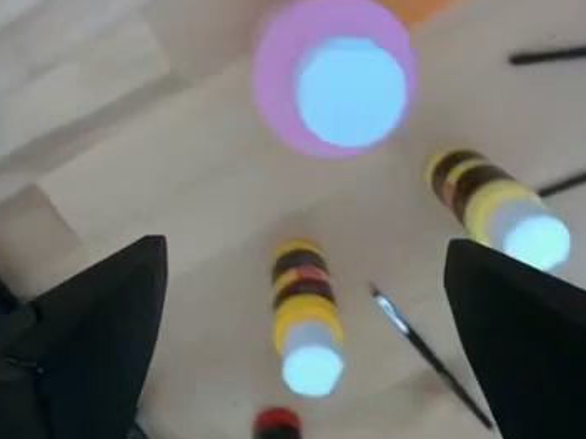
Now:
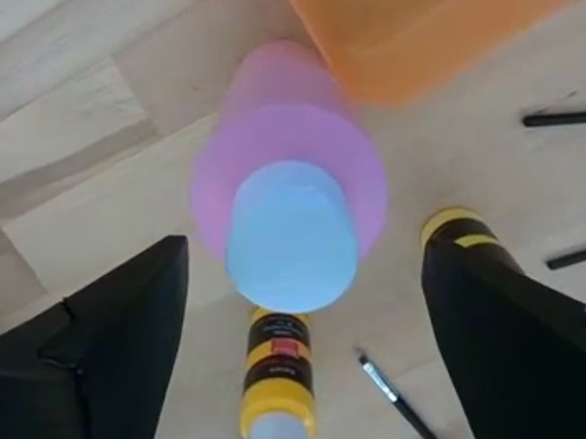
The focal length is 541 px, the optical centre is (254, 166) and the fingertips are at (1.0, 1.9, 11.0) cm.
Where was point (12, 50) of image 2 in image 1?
[48, 9]
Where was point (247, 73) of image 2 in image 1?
[272, 15]
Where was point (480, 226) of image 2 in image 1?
[478, 158]
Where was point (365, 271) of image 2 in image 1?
[376, 209]
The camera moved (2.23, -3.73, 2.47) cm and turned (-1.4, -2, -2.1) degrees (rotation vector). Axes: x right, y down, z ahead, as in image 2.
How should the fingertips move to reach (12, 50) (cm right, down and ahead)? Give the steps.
In image 1: (48, 9)
Lens distortion: small
Without the rotation = (48, 9) rotated by (1.4, 2, 2.1) degrees = (74, -10)
Disparity in x = 74 - 12 = 62 px
Pixels from centre = 74 - 254 = -180 px
Depth = (focal length * move right - pixels from centre * move ahead) / disparity = (541 * 2.23 - (-180) * 2.47) / 62 = (1206.43 - (-444.6)) / 62 = 1651.03 / 62 = 26.6 cm
Right of the camera = (x - centre x) * depth / focal length = (12 - 254) * 26.6 / 541 = -11.9 cm
Down from the camera = (y - centre y) * depth / focal length = (50 - 166) * 26.6 / 541 = -5.7 cm
Offset = (right, down, depth) - fingertips = (-11.9, -5.7, 26.6) - (1.0, 1.9, 11.0) = (-12.9, -7.6, 15.6) cm
Would the fingertips close on that exact spot? no
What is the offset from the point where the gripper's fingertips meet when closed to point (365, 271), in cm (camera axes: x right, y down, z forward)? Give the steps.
In image 1: (376, 209)
Lens distortion: small
Without the rotation = (376, 209) rotated by (1.4, 2, 2.1) degrees = (394, 201)
Disparity in y = 201 - 271 = -70 px
Pixels from centre = 201 - 166 = 35 px
Depth = (focal length * move down - pixels from centre * move ahead) / disparity = (541 * (-3.73) - 35 * 2.47) / (-70) = (-2017.93 - 86.45) / (-70) = -2104.38 / (-70) = 30.1 cm
Right of the camera = (x - centre x) * depth / focal length = (365 - 254) * 30.1 / 541 = 6.2 cm
Down from the camera = (y - centre y) * depth / focal length = (271 - 166) * 30.1 / 541 = 5.8 cm
Offset = (right, down, depth) - fingertips = (6.2, 5.8, 30.1) - (1.0, 1.9, 11.0) = (5.2, 3.9, 19.1) cm
Would the fingertips close on that exact spot? no
